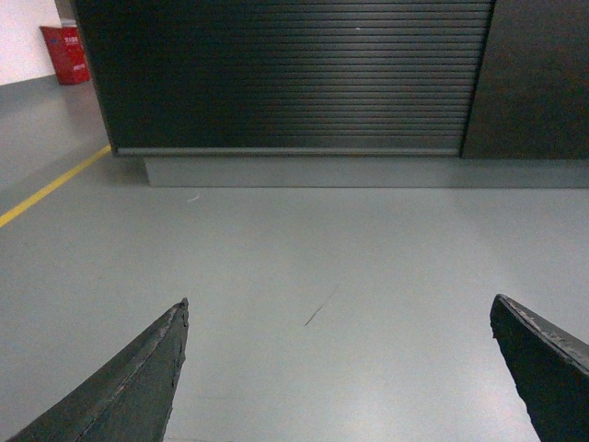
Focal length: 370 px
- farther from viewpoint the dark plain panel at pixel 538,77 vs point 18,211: Point 18,211
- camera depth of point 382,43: 1.20m
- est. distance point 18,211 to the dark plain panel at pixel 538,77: 1.92m
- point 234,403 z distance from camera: 0.71m
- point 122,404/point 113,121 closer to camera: Point 122,404
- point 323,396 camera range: 0.72m
